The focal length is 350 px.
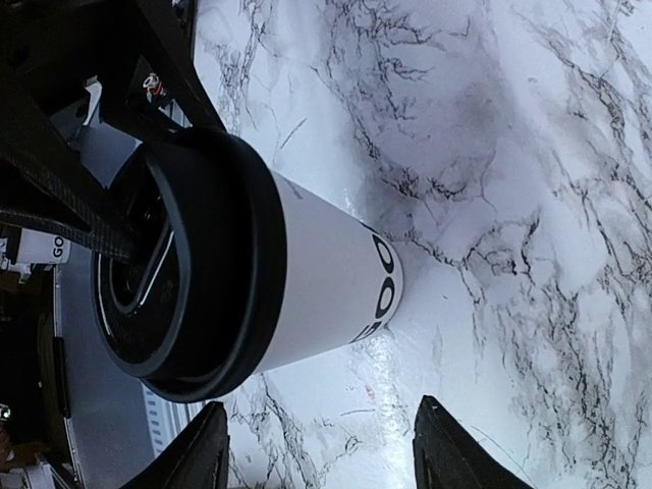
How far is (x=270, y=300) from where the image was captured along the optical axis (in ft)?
0.265

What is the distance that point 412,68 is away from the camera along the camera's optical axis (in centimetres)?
19.1

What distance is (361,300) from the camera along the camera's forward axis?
0.129 m

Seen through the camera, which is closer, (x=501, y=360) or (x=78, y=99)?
(x=78, y=99)

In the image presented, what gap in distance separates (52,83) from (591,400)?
0.268m

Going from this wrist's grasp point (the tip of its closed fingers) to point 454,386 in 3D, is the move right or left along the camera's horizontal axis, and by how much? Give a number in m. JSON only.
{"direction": "right", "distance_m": 0.066}

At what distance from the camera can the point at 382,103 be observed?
0.657ft

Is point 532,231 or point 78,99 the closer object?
point 78,99

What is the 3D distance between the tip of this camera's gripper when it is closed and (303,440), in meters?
0.131

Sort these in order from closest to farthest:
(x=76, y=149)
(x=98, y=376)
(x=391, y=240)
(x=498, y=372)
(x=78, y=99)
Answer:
(x=78, y=99) → (x=498, y=372) → (x=391, y=240) → (x=98, y=376) → (x=76, y=149)

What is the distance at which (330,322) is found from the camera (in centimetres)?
11.0

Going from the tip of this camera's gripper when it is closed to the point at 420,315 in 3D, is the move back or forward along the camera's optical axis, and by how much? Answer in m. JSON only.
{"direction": "forward", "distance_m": 0.078}

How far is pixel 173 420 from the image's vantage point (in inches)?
11.30

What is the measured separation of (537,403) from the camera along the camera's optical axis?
5.10 inches

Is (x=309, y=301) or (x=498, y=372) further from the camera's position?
(x=498, y=372)

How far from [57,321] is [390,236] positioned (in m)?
0.700

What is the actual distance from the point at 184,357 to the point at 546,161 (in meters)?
0.170

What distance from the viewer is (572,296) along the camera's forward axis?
129 millimetres

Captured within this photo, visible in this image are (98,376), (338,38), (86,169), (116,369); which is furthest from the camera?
(98,376)

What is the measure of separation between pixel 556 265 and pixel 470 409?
0.080 metres

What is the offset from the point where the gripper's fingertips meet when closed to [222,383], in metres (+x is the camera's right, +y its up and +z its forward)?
(-0.025, 0.017, -0.013)

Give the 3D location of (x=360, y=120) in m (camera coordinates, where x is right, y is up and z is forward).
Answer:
(0.026, 0.075, 0.208)

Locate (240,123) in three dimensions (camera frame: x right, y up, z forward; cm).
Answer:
(-6.4, 9.8, 27.6)

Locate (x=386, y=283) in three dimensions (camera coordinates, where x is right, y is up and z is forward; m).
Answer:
(0.031, -0.018, 0.154)

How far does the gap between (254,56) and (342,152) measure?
0.494ft

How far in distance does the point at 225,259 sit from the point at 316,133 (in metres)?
0.169

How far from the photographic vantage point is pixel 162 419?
299mm
